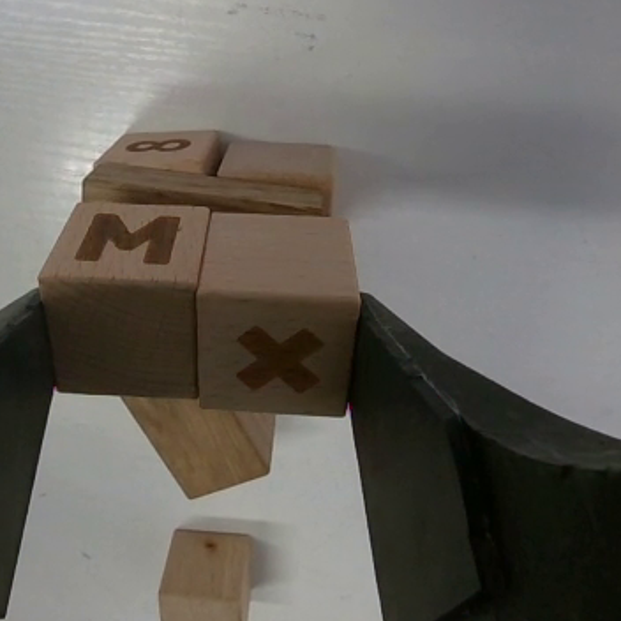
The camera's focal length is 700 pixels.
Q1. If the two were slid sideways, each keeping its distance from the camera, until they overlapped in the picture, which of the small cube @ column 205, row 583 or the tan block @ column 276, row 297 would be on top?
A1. the tan block

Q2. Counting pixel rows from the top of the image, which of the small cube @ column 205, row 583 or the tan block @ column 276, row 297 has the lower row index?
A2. the tan block

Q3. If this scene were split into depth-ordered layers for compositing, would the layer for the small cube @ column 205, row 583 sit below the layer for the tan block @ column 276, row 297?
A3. yes

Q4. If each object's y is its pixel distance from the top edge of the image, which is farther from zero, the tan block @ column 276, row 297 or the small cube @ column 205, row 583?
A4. the small cube

